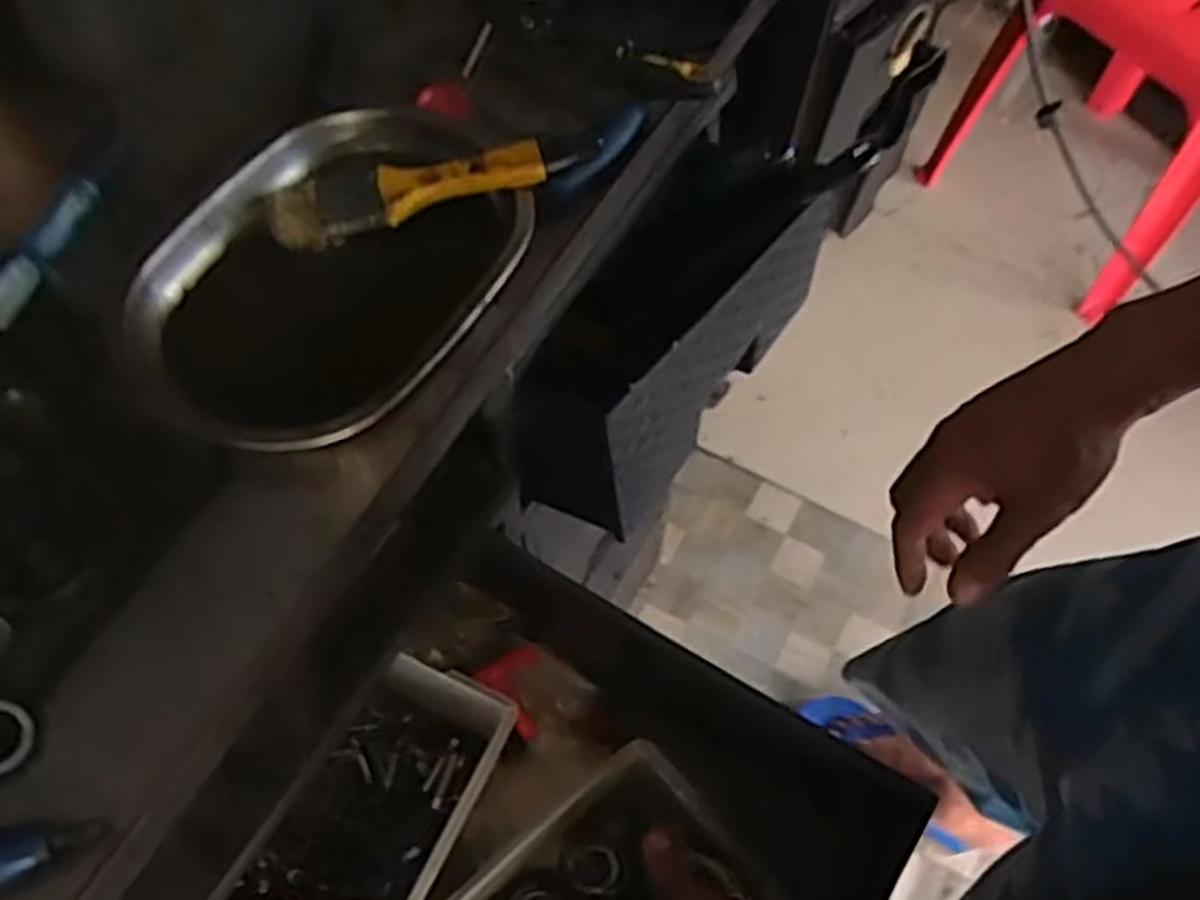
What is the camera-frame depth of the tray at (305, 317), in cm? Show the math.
Edges: (174, 425), (468, 131)
Real span parallel to the image plane ~ 20.7 cm
Apparent span = sqrt((468 - 174)**2 + (425 - 131)**2) = 416 px
Focal length ~ 970 px
Distance from the camera = focal length * real span / apparent span = 970 * 20.7 / 416 = 48.3 cm
